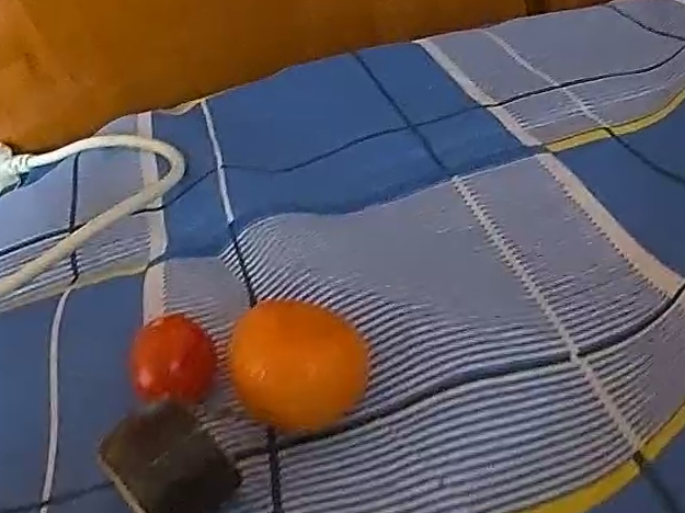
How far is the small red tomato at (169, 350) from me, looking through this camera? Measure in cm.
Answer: 20.9
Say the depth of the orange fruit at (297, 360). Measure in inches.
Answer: 7.1
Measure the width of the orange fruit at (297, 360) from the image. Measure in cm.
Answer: 3.9
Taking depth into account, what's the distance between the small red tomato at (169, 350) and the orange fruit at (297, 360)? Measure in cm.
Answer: 4.7
